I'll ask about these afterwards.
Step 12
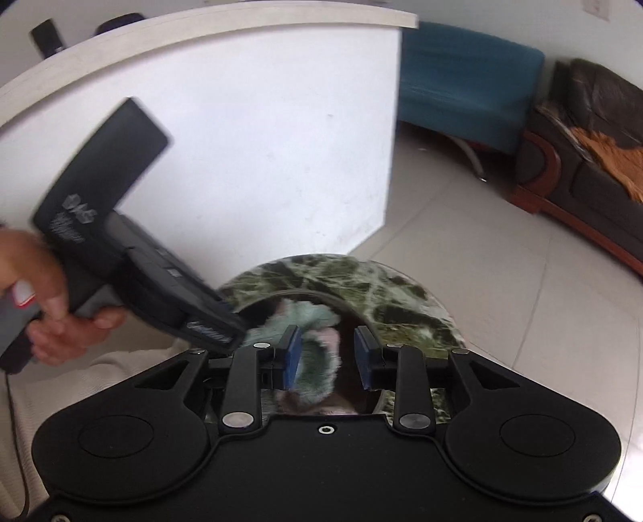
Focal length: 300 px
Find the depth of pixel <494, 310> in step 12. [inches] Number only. 35.2
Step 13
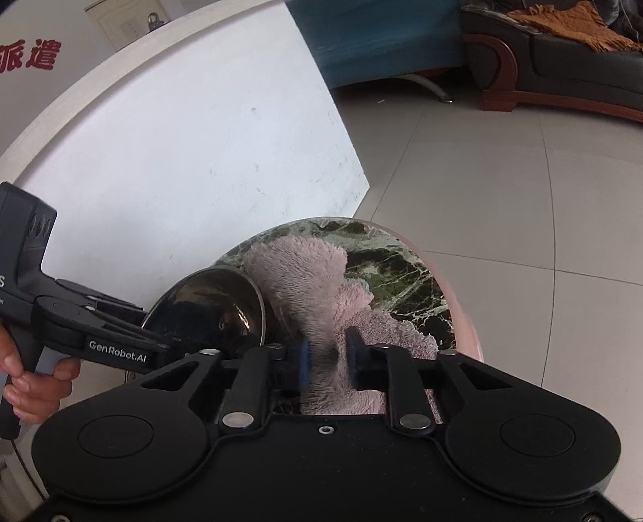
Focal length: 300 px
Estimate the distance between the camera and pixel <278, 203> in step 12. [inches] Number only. 27.1
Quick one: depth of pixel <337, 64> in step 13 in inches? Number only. 58.6
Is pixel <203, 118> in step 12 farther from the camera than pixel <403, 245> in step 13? yes
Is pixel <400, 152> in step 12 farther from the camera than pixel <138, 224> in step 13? yes
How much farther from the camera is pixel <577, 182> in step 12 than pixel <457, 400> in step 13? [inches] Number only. 36.3
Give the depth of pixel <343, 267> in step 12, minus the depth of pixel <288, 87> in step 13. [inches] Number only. -14.6
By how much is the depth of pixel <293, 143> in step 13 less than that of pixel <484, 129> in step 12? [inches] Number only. 22.8
